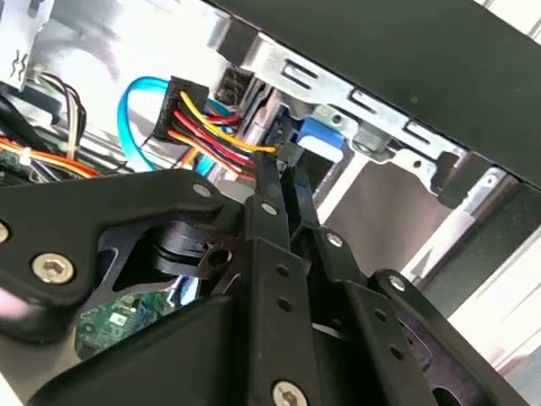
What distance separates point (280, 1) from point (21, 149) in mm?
160

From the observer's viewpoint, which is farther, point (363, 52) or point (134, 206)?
point (363, 52)

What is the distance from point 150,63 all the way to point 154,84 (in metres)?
0.120

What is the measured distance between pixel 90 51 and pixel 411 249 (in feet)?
0.786

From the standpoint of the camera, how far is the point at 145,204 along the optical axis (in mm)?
96

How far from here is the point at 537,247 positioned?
382 mm

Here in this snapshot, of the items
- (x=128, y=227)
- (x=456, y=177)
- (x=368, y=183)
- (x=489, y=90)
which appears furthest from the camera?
(x=368, y=183)

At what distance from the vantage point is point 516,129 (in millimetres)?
146

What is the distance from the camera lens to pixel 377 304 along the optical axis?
0.101 metres

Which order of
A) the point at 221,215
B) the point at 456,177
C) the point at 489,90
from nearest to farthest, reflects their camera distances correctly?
the point at 221,215 < the point at 489,90 < the point at 456,177

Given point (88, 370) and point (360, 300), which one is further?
point (360, 300)

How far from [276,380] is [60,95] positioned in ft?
0.954

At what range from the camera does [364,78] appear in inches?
5.39

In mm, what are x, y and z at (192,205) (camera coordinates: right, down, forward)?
(-19, 1, 105)

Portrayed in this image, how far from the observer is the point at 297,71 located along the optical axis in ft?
0.459

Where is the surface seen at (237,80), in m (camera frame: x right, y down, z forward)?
(-0.021, -0.079, 0.286)

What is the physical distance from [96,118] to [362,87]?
0.772 ft

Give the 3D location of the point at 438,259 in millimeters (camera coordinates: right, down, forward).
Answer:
(65, 22, 175)

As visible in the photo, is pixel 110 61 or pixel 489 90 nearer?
pixel 489 90

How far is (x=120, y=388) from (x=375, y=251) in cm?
20.5

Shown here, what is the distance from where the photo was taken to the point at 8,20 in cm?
22.7

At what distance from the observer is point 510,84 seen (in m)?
0.140

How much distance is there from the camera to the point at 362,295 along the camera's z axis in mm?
102
